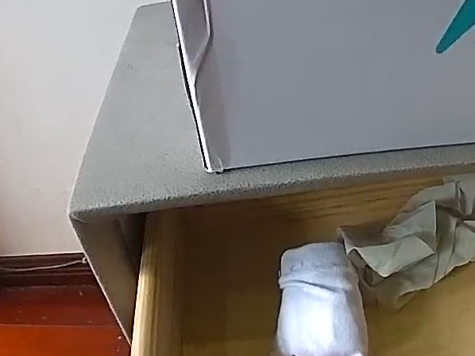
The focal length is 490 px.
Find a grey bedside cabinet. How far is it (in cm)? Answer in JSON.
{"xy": [127, 150], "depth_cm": 31.8}
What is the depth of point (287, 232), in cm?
43.2
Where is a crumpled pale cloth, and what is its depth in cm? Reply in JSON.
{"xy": [445, 237], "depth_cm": 34.4}
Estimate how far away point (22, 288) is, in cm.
101.7
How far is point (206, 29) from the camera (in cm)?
22.8
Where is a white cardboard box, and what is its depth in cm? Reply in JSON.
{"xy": [366, 63], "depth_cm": 24.1}
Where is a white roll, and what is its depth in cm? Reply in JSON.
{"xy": [323, 309], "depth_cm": 30.9}
